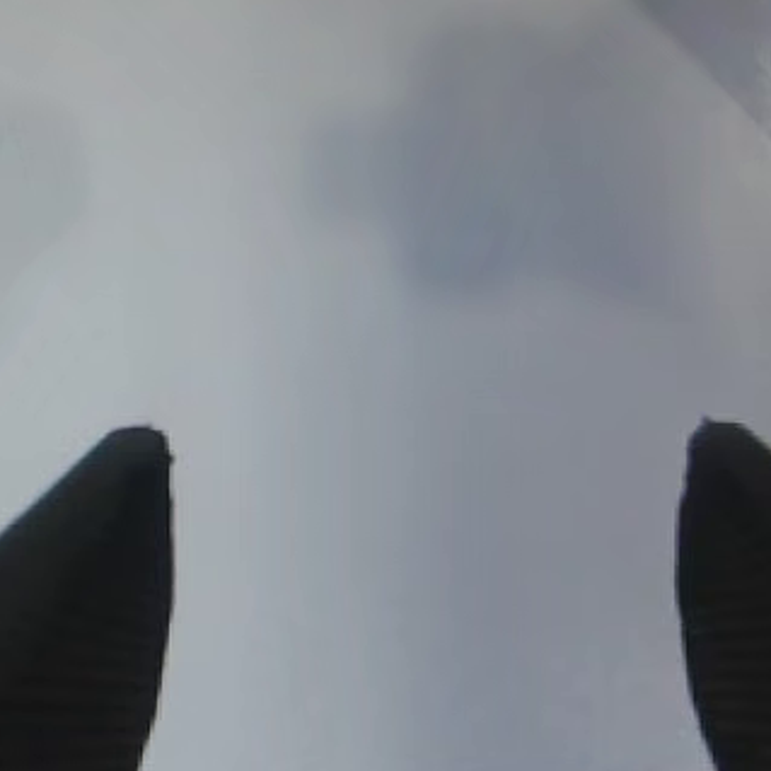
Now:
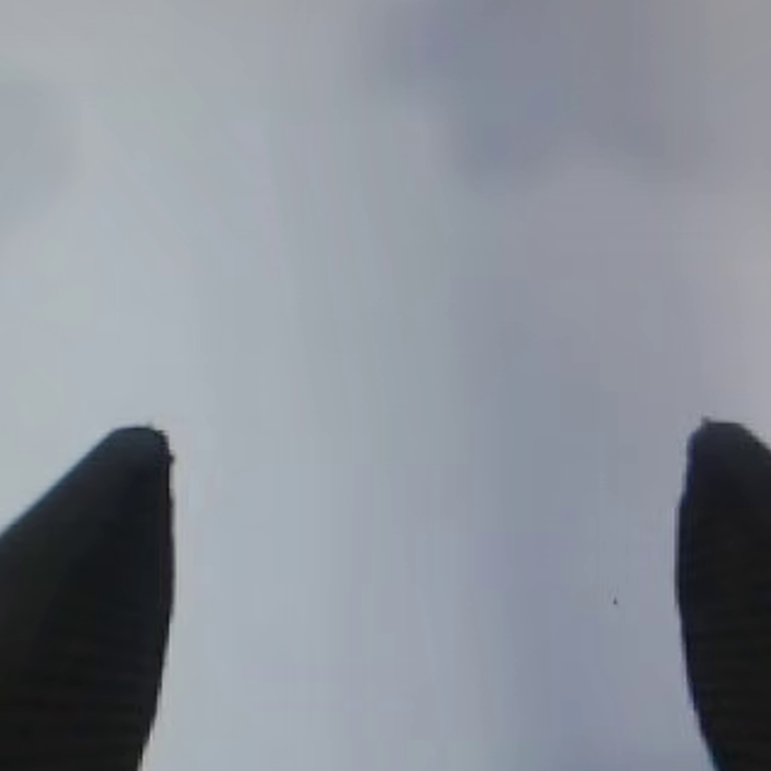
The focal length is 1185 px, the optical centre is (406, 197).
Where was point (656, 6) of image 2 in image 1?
[655, 300]
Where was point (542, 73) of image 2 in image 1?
[535, 366]
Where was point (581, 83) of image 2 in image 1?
[575, 379]
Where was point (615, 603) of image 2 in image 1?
out of view
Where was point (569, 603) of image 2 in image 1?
out of view
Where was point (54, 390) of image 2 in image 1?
out of view
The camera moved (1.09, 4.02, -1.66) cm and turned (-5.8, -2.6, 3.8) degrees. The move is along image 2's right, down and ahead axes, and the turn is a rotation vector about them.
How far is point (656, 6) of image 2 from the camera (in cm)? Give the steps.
Same point in image 1: (655, 300)
Lens distortion: small
Corrected for the turn = (655, 300) rotated by (5.8, 2.6, -3.8) degrees = (713, 162)
Shift in y = 162 - 6 = 156 px
Pixels from centre = 162 - 197 = -35 px
Depth = (focal length · move down - pixels from centre · move ahead) / shift = (1185 · 4.02 - (-35) · (-1.66)) / 156 = (4763.7 - 58.1) / 156 = 4705.6 / 156 = 30.2 cm
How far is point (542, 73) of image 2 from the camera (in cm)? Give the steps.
Same point in image 1: (535, 366)
Lens distortion: small
Corrected for the turn = (535, 366) rotated by (5.8, 2.6, -3.8) degrees = (595, 235)
Shift in y = 235 - 73 = 162 px
Pixels from centre = 235 - 197 = 38 px
Depth = (focal length · move down - pixels from centre · move ahead) / shift = (1185 · 4.02 - 38 · (-1.66)) / 162 = (4763.7 - (-63.08)) / 162 = 4826.78 / 162 = 29.8 cm
